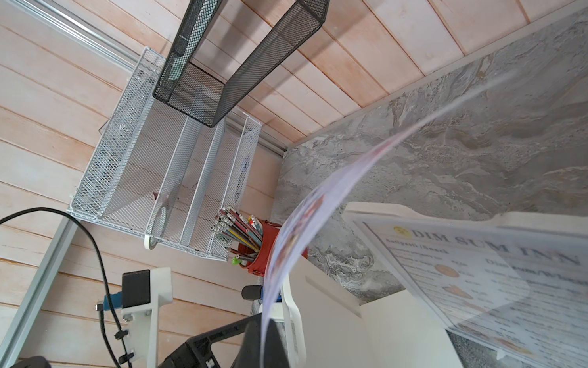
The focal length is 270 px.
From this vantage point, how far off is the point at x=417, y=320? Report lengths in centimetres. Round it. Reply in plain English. It's 36 centimetres away.
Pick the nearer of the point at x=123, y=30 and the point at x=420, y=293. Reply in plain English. Should be the point at x=420, y=293.
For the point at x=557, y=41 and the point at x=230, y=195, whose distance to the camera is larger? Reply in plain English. The point at x=230, y=195 sits farther back.
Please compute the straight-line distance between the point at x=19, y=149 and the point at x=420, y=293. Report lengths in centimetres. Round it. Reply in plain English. Straight line: 72 centimetres.
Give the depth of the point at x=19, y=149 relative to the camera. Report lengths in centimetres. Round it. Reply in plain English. About 47 centimetres from the camera.
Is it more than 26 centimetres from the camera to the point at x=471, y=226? No
